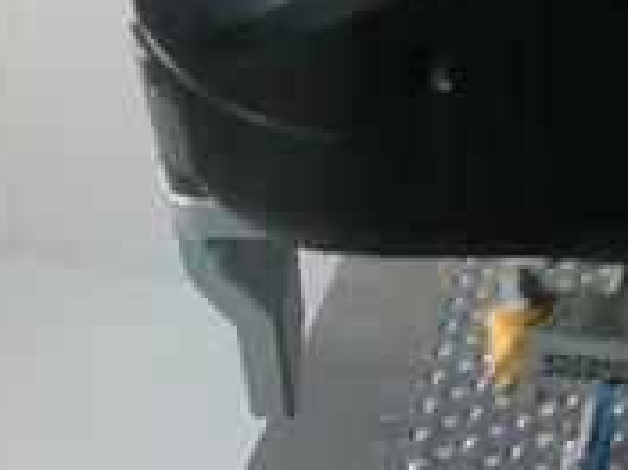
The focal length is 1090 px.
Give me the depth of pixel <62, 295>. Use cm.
175 centimeters from the camera.

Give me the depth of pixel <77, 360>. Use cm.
161 centimeters from the camera.

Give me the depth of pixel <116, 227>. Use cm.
177 centimeters from the camera.

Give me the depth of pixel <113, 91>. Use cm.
164 centimeters from the camera.

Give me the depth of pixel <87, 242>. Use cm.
180 centimeters from the camera.

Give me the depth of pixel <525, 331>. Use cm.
31 centimeters from the camera.

